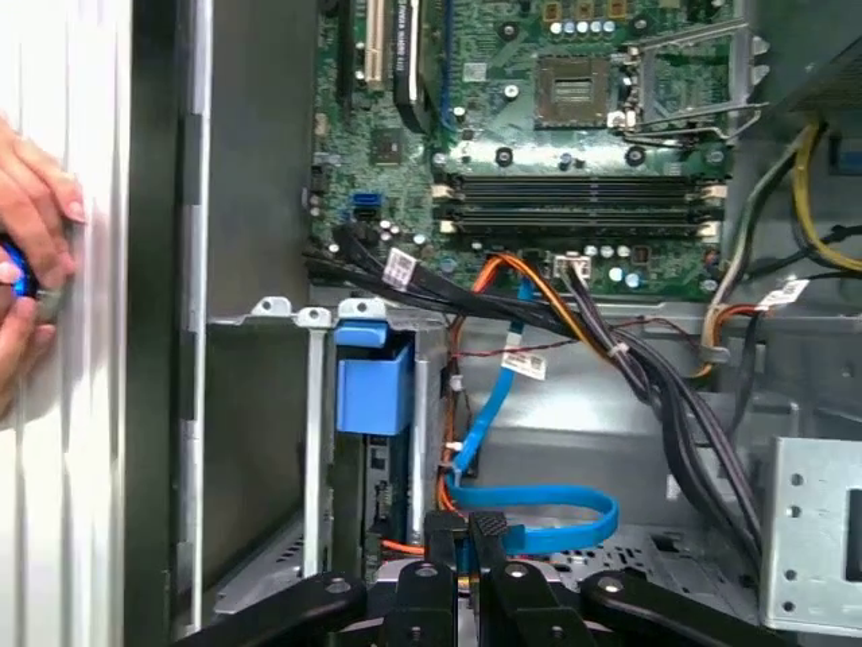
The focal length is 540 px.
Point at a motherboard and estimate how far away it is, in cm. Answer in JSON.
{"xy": [555, 134], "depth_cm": 31.6}
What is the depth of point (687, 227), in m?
0.286
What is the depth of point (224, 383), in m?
0.236
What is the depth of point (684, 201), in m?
0.297
